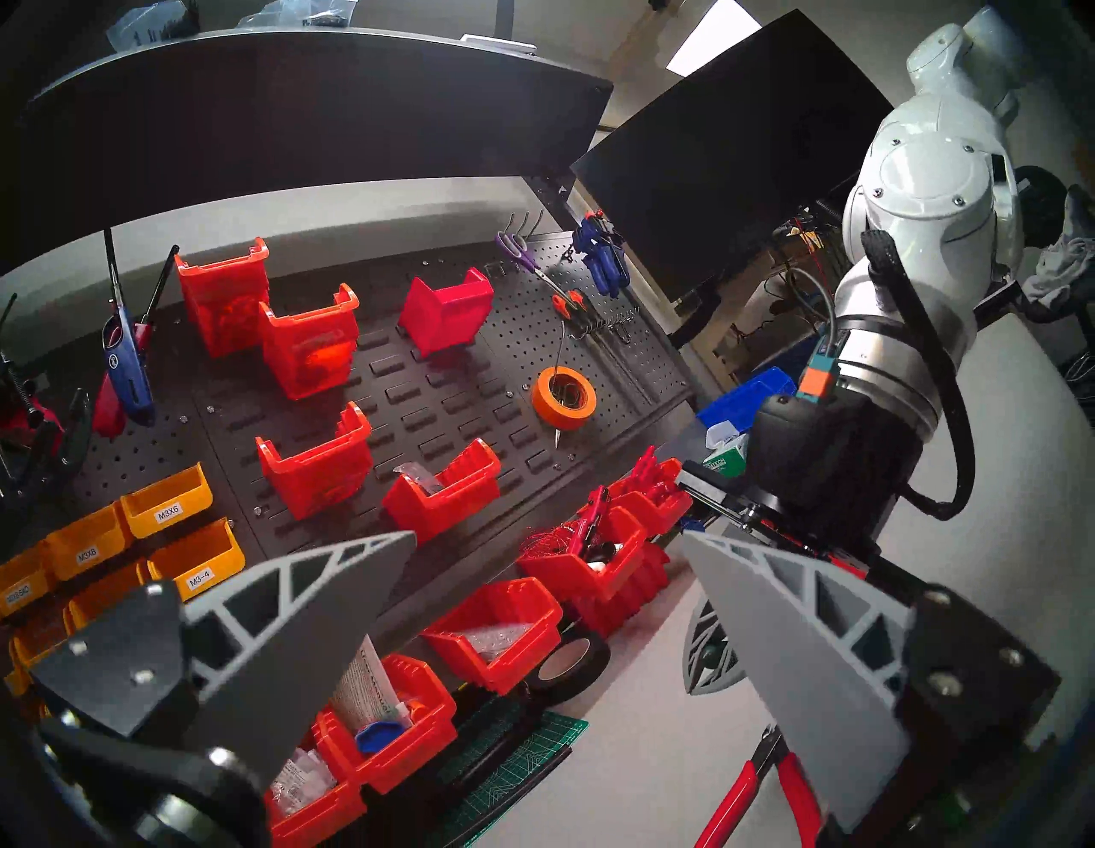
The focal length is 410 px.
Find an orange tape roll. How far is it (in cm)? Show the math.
Position in the image: (560, 416)
Edges: (538, 376), (587, 419)
Size in pixels = √((587 - 538)² + (419 - 376)²) = 65 px
True size ≈ 11.5 cm
Distance = focal length × true size / size in pixels = 410 × 11.5 / 65 = 72.5 cm
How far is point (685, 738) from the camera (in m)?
0.30
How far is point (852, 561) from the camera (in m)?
0.17
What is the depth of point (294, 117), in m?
0.53
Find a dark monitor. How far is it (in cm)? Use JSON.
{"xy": [770, 128], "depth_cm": 69.2}
